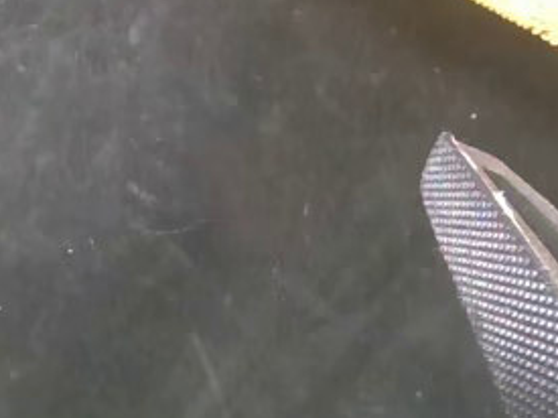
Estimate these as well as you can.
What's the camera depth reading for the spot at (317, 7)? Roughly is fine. Approximately 0.29 meters.
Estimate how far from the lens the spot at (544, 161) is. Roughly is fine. Approximately 0.26 meters.
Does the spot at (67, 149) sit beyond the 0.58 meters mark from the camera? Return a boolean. False
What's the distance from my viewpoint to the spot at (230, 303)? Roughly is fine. Approximately 0.28 meters.
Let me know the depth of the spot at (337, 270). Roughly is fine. Approximately 0.27 meters.
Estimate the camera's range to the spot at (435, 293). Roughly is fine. Approximately 0.27 meters.
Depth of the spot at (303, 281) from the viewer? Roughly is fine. Approximately 0.28 meters.
